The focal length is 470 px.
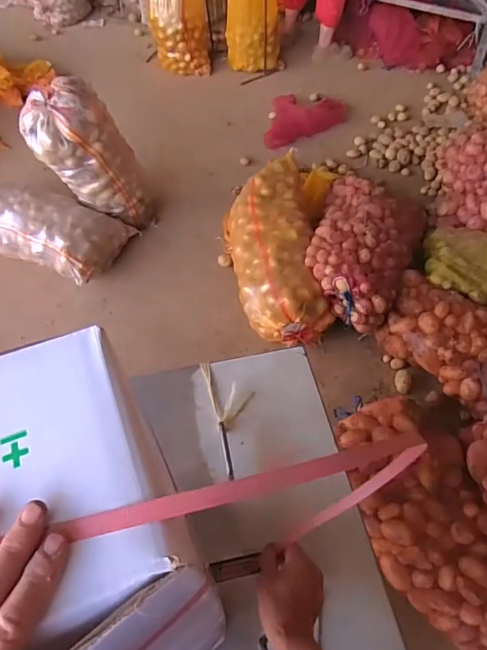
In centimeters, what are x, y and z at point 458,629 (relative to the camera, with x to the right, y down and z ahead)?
(49.7, 70.3, 107.8)

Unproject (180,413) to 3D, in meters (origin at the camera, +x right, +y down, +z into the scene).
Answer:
(-0.095, 0.135, 0.708)

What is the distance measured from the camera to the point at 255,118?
2.582 metres

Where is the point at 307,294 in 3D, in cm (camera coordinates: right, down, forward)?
(20.9, -10.0, 153.1)

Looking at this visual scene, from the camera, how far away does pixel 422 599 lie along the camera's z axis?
3.695 ft

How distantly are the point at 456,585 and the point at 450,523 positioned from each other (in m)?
0.134

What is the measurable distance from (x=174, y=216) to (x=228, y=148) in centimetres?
58.4

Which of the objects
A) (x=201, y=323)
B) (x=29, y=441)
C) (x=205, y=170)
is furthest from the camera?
(x=205, y=170)

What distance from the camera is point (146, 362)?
1.664 metres

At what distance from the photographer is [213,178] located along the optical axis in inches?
89.48

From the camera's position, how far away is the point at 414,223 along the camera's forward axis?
191.6cm

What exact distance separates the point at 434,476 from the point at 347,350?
0.553m

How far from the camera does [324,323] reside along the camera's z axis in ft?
5.191

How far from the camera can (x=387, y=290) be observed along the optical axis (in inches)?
61.40

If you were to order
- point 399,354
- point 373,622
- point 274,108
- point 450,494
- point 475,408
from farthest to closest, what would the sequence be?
1. point 274,108
2. point 399,354
3. point 475,408
4. point 450,494
5. point 373,622

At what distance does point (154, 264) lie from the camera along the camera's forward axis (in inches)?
75.68

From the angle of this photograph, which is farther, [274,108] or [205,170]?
[274,108]

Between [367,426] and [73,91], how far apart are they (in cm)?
144.0

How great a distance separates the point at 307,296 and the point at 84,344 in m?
1.262

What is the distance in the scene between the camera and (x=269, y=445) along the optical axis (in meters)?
0.690

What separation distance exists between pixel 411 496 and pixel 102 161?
148.5 centimetres

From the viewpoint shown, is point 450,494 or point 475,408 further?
point 475,408

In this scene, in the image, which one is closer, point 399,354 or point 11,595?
point 11,595
